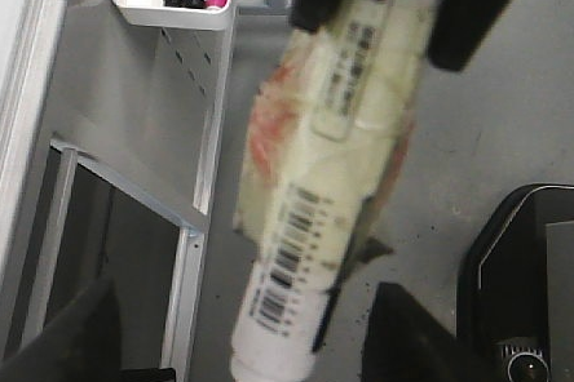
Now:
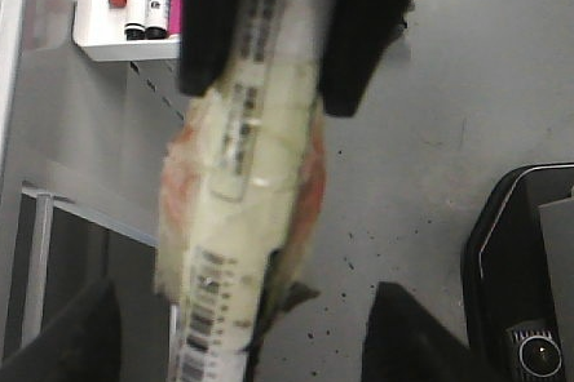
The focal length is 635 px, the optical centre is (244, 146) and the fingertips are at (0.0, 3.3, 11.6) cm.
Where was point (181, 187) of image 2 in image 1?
[274, 126]
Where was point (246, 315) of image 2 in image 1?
[333, 257]
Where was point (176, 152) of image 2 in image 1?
[270, 91]
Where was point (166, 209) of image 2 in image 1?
[252, 148]
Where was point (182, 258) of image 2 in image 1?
[271, 195]
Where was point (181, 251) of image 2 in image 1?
[270, 188]
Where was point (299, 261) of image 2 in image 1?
[376, 218]
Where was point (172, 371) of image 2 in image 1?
[250, 304]
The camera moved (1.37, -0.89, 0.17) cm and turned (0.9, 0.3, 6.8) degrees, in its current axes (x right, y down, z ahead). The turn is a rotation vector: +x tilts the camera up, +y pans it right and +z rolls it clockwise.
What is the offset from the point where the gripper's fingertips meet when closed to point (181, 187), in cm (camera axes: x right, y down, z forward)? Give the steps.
In image 1: (274, 126)
Lens distortion: small
With the camera's turn undone = (274, 126) rotated by (-0.9, -0.3, -6.8) degrees = (269, 133)
Shift in x = 269 - 181 = 88 px
Pixels from centre = 269 - 244 = 25 px
Depth = (focal length * move right - pixels from centre * move ahead) / shift = (635 * 1.37 - 25 * 0.17) / 88 = (869.95 - 4.25) / 88 = 865.7 / 88 = 9.8 cm
Right of the camera = (x - centre x) * depth / focal length = (181 - 244) * 9.8 / 635 = -1.0 cm
Down from the camera = (y - centre y) * depth / focal length = (187 - 146) * 9.8 / 635 = 0.6 cm
From the fingertips = (right, down, depth) - fingertips = (-1.0, 0.6, 9.8) - (0.0, 3.3, 11.6) = (-1.0, -2.7, -1.8) cm
Between the fingers? no
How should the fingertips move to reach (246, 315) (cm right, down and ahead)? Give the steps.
In image 1: (333, 257)
Lens distortion: small
With the camera's turn undone = (333, 257) rotated by (-0.9, -0.3, -6.8) degrees = (343, 256)
Shift in x = 343 - 246 = 97 px
Pixels from centre = 343 - 244 = 99 px
Depth = (focal length * move right - pixels from centre * move ahead) / shift = (635 * 1.37 - 99 * 0.17) / 97 = (869.95 - 16.83) / 97 = 853.12 / 97 = 8.8 cm
Right of the camera = (x - centre x) * depth / focal length = (246 - 244) * 8.8 / 635 = 0.0 cm
Down from the camera = (y - centre y) * depth / focal length = (315 - 146) * 8.8 / 635 = 2.3 cm
From the fingertips = (right, down, depth) - fingertips = (0.0, 2.3, 8.8) - (0.0, 3.3, 11.6) = (0.0, -1.0, -2.8) cm
Between the fingers? no
